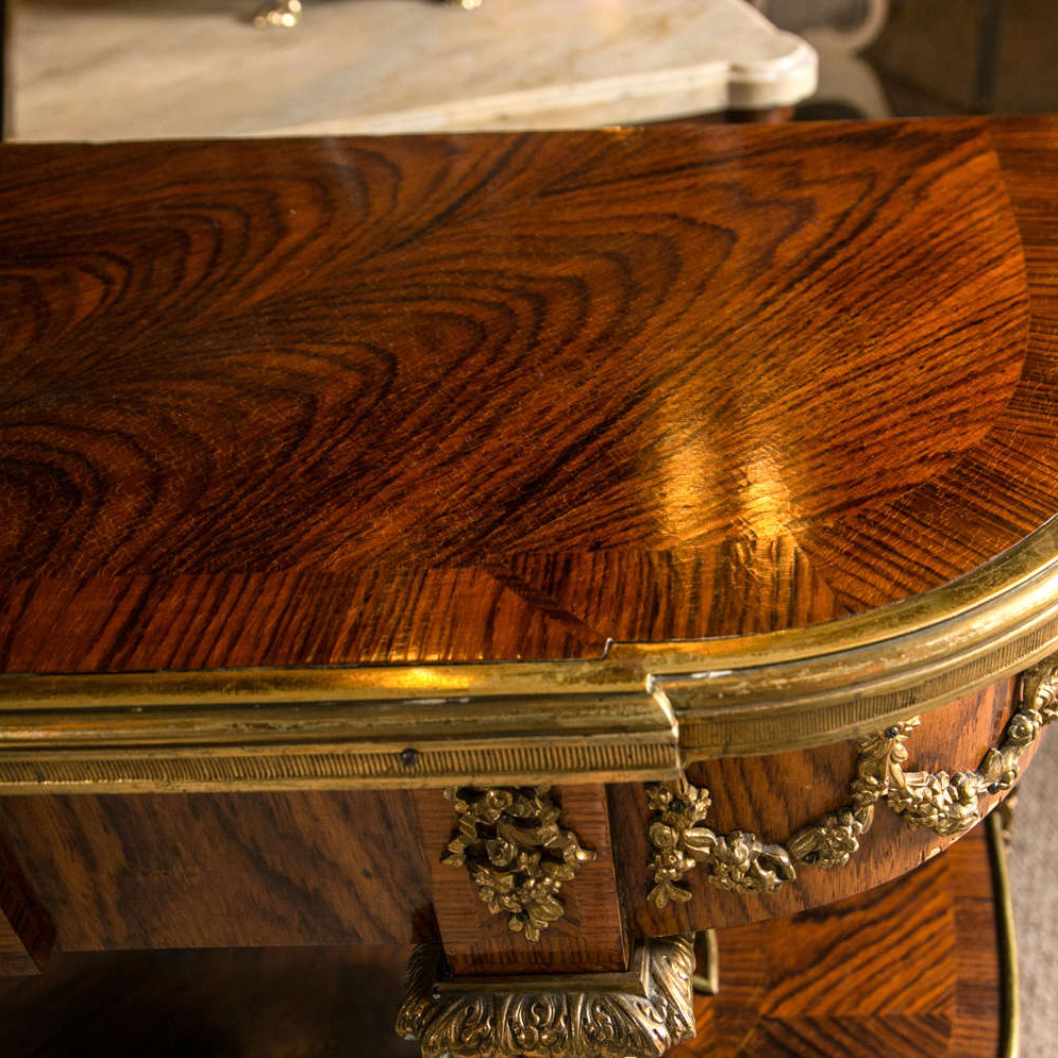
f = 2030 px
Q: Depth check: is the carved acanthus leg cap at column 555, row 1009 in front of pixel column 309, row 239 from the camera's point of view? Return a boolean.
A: true
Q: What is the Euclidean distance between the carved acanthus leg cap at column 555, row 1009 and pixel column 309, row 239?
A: 300 mm
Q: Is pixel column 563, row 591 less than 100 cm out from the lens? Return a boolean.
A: true
